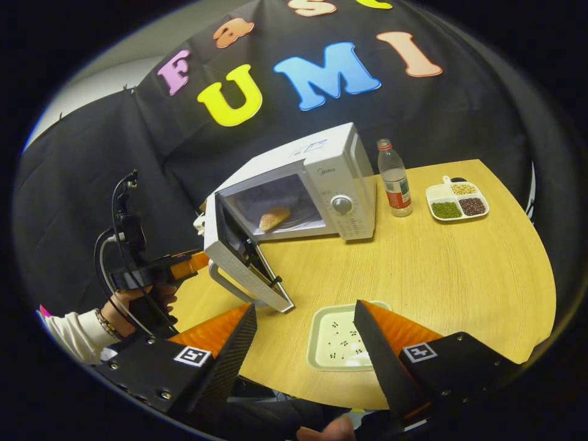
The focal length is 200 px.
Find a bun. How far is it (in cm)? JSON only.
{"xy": [275, 216], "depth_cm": 60.9}
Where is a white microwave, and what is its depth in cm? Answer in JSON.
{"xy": [332, 166], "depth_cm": 35.8}
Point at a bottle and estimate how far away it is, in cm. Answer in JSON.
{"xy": [395, 177], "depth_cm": 41.0}
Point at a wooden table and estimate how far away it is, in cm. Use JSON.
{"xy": [449, 275], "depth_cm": 29.1}
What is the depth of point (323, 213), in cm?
48.4
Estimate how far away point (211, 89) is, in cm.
63.3
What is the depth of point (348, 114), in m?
0.637
